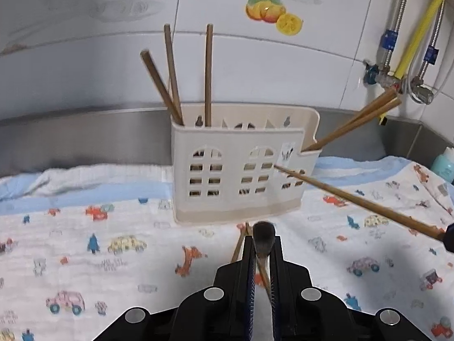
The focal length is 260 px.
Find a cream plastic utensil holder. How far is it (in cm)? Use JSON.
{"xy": [224, 175], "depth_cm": 29.4}
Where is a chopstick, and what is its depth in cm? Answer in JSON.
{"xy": [147, 57], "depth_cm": 17.1}
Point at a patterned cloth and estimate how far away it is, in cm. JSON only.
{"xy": [64, 278], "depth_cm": 20.9}
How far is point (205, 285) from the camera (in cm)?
26.0
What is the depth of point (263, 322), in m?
0.24
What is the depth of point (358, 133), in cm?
52.6
